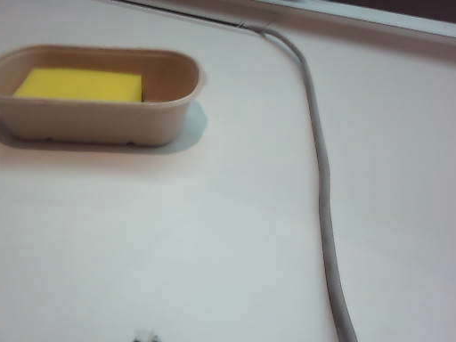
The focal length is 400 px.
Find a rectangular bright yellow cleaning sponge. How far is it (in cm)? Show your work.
Position in the image: (79, 85)
Edge pixels: (24, 81), (140, 88)
Span in the image = √((140 - 24)² + (88 - 81)²) = 116 px
Real span ≈ 10.7 cm
Distance = focal length × real span / span in the image = 400 × 10.7 / 116 = 36.9 cm
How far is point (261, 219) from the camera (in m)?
0.289
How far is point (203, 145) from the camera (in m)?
0.359
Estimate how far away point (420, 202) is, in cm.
30.7
